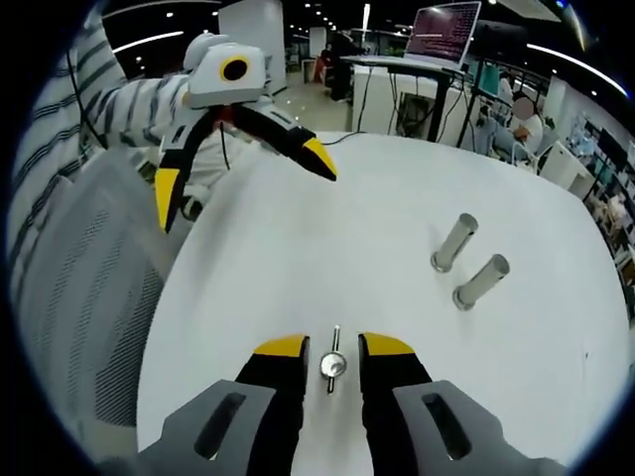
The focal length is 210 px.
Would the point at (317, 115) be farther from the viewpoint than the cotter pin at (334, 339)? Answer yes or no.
Yes
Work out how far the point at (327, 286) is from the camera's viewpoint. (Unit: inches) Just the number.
7
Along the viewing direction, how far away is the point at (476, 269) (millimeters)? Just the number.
190
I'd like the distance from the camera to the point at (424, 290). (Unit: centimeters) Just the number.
18
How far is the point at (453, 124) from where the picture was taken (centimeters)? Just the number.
136
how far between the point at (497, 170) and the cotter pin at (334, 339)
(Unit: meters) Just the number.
0.48
